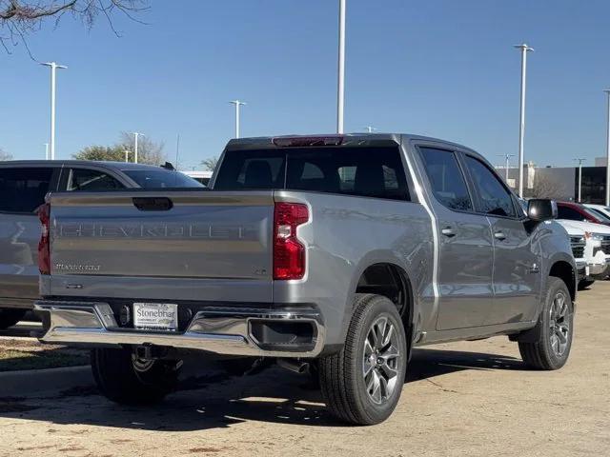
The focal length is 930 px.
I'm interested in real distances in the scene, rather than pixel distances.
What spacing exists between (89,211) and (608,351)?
641 cm

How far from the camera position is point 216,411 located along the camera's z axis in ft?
23.3

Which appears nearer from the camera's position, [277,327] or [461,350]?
[277,327]

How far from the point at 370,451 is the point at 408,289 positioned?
4.57 ft

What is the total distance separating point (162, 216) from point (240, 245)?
24.1 inches

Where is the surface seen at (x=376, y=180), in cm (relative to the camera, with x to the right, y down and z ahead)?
(56, -38, 736)

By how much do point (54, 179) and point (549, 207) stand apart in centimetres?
525

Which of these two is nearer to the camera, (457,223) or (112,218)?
(112,218)

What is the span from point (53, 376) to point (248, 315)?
3.11m

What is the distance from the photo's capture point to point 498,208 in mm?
8266

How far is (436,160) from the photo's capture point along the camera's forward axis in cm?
761

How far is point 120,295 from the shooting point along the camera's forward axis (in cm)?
599

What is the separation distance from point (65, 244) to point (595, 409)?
4130mm

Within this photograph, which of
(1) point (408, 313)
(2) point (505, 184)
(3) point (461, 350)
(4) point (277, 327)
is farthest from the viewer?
(3) point (461, 350)

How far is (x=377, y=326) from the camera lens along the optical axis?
6.32 m

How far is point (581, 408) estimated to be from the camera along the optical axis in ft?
23.4

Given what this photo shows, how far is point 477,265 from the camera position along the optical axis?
7555 mm

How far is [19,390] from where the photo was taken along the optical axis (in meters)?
7.70

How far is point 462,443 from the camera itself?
603 centimetres

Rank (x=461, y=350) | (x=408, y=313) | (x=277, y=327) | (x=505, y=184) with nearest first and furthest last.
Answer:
(x=277, y=327) < (x=408, y=313) < (x=505, y=184) < (x=461, y=350)

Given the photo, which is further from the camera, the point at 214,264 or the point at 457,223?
the point at 457,223

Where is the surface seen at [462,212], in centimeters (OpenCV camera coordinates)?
(128, -13, 752)

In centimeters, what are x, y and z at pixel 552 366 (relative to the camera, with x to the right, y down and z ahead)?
(237, 132, 888)
